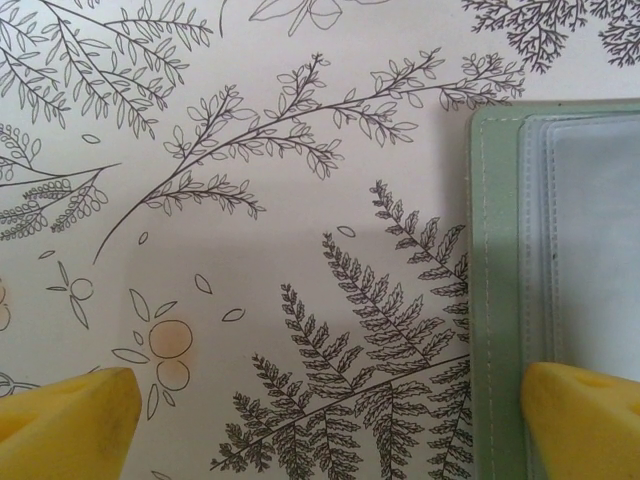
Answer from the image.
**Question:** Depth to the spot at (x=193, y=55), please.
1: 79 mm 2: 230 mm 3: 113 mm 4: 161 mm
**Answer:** 3

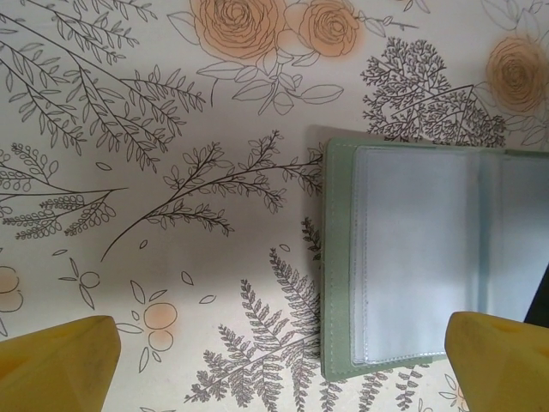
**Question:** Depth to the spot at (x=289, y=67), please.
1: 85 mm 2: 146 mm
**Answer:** 2

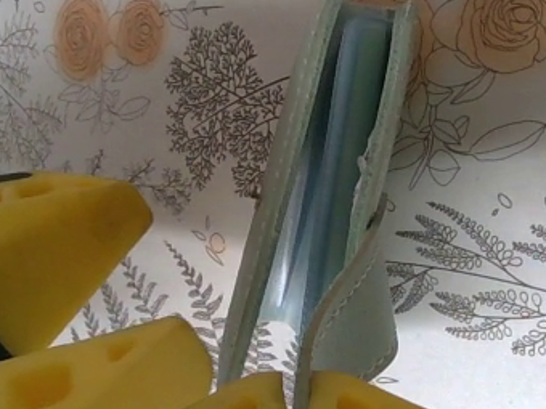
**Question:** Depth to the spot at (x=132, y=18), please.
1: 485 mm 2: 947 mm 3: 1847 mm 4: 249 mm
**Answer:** 4

